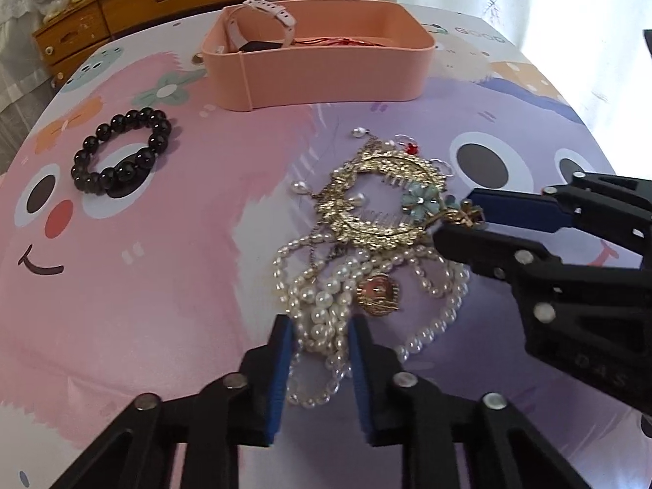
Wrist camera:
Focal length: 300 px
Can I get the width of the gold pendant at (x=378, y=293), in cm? 2.1 centimetres.
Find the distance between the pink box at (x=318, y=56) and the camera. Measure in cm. 17.2 centimetres.
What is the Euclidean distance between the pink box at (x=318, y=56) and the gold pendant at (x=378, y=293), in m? 0.153 metres.
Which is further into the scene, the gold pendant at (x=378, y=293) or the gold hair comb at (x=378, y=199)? The gold hair comb.
